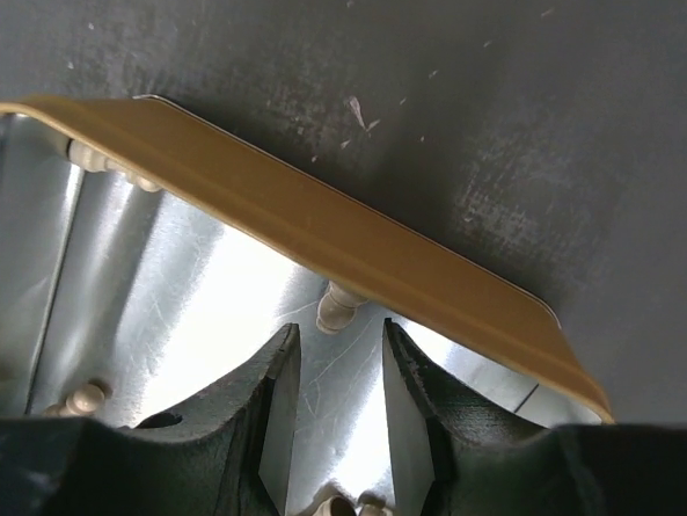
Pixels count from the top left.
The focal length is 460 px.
(1) Range to the spot at (x=96, y=409)? Use mm.
Solution: approx. 194 mm
(2) distance from camera to the spot at (x=485, y=229)? Use mm.
Solution: approx. 153 mm
(3) distance camera the spot at (x=346, y=413)
Use mm.
Solution: approx. 183 mm
(4) How far is it from the spot at (x=346, y=413) over to the spot at (x=558, y=305)? Use mm.
Solution: approx. 92 mm
(5) What's the distance to the spot at (x=558, y=305) from the camera position? Use mm.
Solution: approx. 157 mm
(6) distance camera the spot at (x=589, y=328)
Use mm.
Solution: approx. 158 mm
(7) Estimate, in the real 3D scene, the distance from the spot at (x=589, y=328) to the spot at (x=485, y=229). Use mm.
Solution: approx. 53 mm
